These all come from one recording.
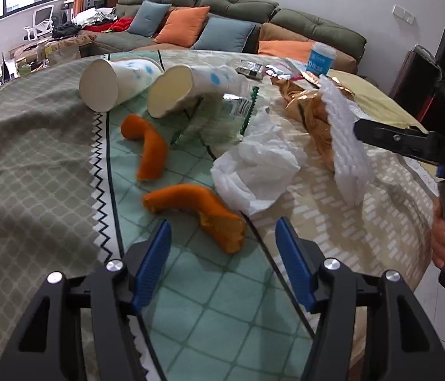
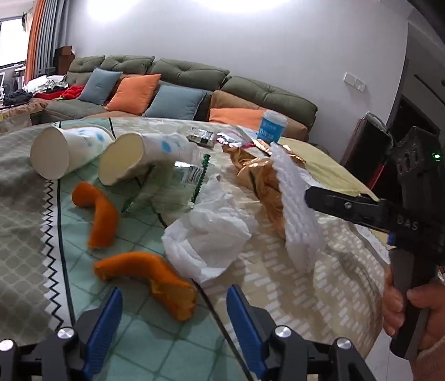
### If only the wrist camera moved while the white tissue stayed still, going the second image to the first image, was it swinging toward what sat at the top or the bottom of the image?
The bottom.

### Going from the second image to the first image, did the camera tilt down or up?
Down.

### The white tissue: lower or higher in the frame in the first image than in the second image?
Higher.

